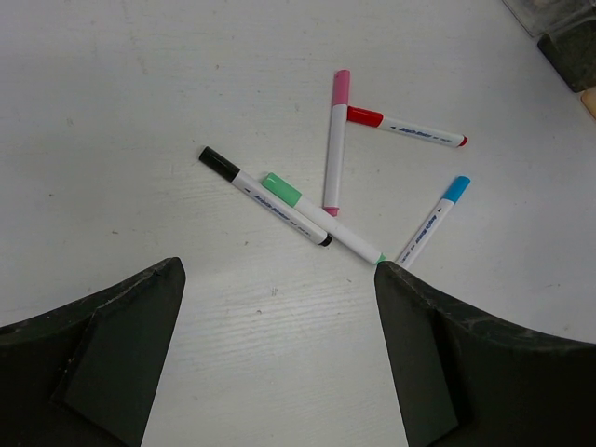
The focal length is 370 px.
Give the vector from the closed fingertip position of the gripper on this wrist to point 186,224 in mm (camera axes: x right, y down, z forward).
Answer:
(-73, -18, 124)

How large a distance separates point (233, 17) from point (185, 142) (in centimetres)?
10.8

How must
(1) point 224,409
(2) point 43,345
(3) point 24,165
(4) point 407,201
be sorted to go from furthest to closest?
(4) point 407,201 → (1) point 224,409 → (3) point 24,165 → (2) point 43,345

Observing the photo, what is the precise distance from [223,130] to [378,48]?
161mm

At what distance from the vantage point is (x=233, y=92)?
0.934 feet

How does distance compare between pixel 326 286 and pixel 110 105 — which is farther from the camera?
pixel 326 286

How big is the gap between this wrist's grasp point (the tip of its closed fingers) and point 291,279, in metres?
0.151

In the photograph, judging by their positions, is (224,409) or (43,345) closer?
(43,345)

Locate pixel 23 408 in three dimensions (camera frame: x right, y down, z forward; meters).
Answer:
(-0.047, 0.032, 0.064)

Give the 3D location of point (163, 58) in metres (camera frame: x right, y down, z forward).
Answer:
(-0.095, -0.125, 0.269)

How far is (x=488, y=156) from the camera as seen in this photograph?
1.183 feet

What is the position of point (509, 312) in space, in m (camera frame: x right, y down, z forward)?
(0.222, 0.087, 0.367)

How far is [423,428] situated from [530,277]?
13.82 inches

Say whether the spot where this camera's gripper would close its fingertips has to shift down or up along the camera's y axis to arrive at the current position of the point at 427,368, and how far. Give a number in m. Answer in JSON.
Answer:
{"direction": "down", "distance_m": 0.019}

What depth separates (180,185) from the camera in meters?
0.272

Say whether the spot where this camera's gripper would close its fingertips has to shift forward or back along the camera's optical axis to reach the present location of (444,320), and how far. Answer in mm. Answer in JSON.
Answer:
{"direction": "back", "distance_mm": 65}

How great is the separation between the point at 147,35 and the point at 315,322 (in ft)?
0.839

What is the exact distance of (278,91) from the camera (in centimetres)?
29.6

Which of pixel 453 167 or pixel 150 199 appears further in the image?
pixel 453 167

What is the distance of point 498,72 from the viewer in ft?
1.200

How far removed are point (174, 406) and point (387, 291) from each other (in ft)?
0.704

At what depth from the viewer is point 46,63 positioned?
9.70 inches

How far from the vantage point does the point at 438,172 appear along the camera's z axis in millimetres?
342

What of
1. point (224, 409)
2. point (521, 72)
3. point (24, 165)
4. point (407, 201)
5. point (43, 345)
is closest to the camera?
point (43, 345)

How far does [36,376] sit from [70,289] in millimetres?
214

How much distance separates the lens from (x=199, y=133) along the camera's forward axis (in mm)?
277

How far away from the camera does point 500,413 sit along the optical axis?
2.51 inches
